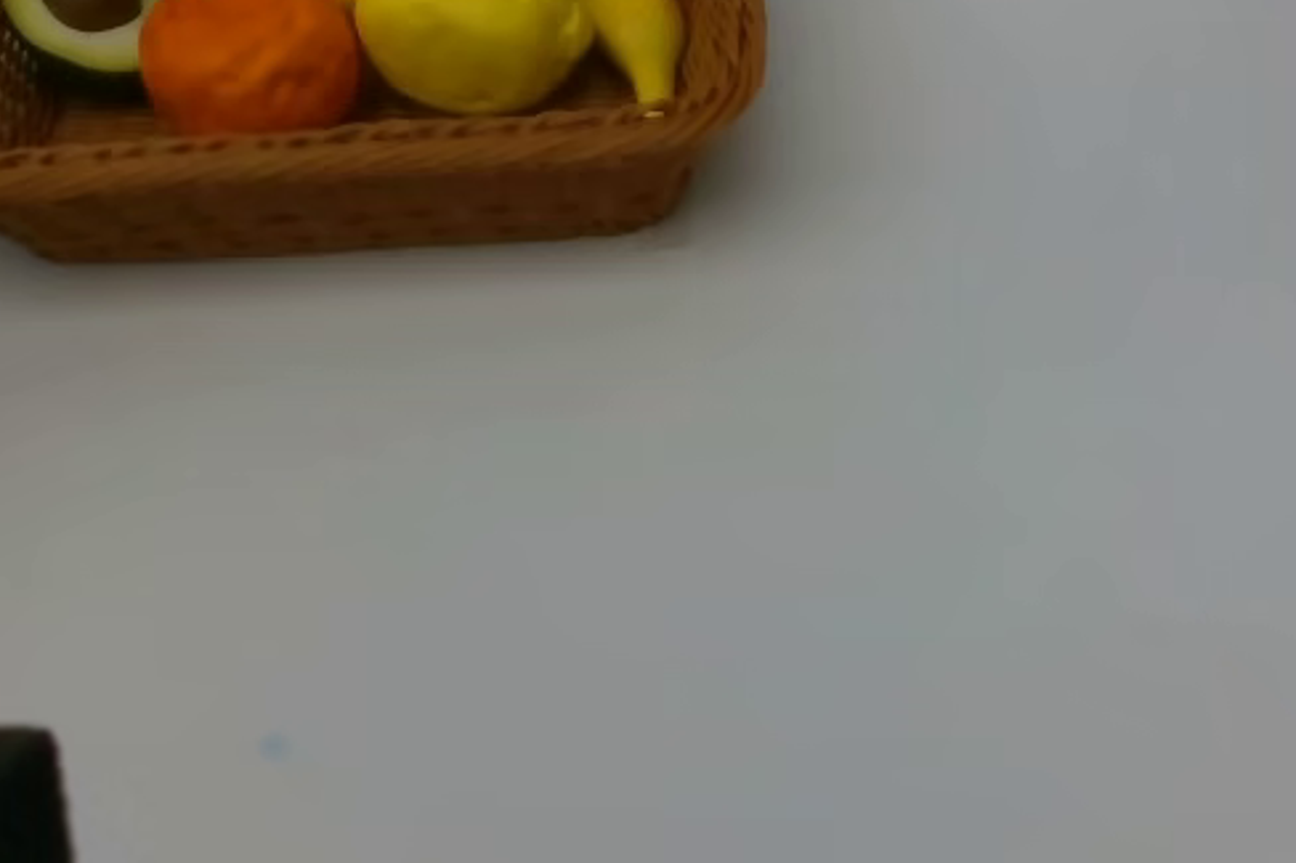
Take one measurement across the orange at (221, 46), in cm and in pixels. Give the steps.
Real size ≈ 7.2 cm
Edges: (141, 49), (356, 41)
Size in the image = √((356 − 141)² + (49 − 41)²) = 215 px
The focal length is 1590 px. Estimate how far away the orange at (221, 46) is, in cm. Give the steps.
Distance from the camera = focal length × real size ÷ size in the image = 1590 × 7.2 ÷ 215 = 53.2 cm
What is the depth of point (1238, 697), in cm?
41.5
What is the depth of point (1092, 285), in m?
0.52
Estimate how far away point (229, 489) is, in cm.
49.4
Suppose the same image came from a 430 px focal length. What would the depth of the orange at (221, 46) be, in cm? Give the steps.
Distance from the camera = focal length × real size ÷ size in the image = 430 × 7.2 ÷ 215 = 14.4 cm
